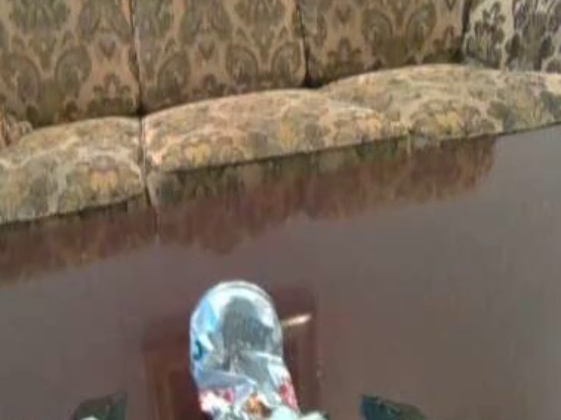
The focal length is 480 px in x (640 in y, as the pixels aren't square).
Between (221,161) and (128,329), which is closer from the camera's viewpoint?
(128,329)

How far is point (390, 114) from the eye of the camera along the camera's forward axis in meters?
1.149

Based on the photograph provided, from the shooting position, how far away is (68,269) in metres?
0.421

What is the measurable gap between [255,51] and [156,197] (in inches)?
26.66

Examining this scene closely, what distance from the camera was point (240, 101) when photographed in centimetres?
126.2

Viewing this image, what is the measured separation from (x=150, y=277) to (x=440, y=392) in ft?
0.791

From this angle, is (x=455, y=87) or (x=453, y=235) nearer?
(x=453, y=235)

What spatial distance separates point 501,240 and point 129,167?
73.2 centimetres

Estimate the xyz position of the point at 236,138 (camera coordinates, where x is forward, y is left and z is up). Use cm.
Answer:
(97.1, 9.4, 10.7)

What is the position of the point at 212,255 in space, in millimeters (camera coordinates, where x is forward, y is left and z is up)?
(427, 63, -31)

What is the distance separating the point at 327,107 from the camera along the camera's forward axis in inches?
44.22

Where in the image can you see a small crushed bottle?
(240, 364)

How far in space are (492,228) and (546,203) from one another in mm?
69

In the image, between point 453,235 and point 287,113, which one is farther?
point 287,113

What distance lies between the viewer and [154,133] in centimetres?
110.9

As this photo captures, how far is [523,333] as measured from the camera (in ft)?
0.958

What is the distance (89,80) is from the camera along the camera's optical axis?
1.340m

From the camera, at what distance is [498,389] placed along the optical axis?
254 millimetres
